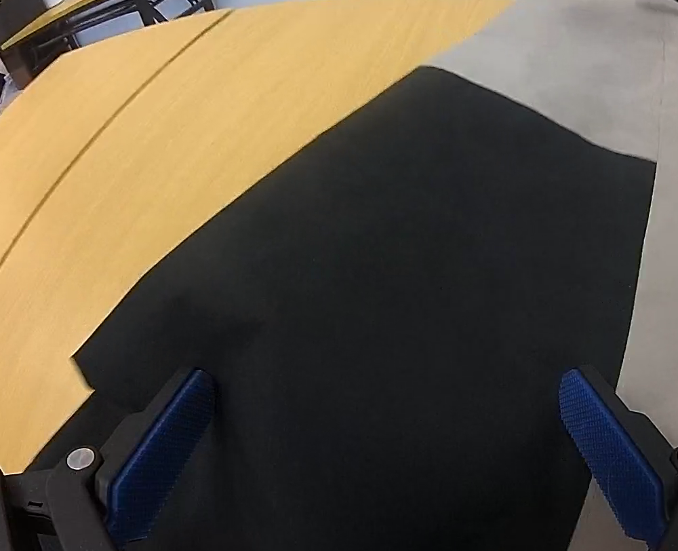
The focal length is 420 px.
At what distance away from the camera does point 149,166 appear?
8.89 inches

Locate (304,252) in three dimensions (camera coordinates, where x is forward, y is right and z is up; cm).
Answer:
(13.7, -1.1, 0.8)

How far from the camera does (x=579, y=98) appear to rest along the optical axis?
160 mm

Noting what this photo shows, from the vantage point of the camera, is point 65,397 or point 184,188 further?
point 184,188

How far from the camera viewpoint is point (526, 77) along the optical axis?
6.84 inches

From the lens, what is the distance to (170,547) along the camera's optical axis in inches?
3.74

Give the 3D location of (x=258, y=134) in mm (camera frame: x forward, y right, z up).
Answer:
(218, -45, 77)

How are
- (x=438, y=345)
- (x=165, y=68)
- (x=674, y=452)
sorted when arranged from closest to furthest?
(x=674, y=452), (x=438, y=345), (x=165, y=68)

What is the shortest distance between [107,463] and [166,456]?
0.059 feet

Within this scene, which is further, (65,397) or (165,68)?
(165,68)

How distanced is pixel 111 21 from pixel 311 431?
2.06m

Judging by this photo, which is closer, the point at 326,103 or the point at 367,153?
the point at 367,153

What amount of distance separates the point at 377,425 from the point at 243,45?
1.037 feet

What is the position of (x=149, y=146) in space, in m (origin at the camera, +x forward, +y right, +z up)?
(0.239, -0.123, 0.079)

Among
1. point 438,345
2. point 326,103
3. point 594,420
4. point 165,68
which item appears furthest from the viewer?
point 165,68

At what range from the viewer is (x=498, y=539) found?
0.08 meters

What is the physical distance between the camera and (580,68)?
0.17 meters

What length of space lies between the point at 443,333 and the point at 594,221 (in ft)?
0.22

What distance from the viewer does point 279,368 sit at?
0.12 meters

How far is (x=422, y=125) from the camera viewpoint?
0.16 metres

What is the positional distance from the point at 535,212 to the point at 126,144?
25.3 centimetres

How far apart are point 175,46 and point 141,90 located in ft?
0.27

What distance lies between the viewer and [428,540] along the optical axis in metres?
0.09
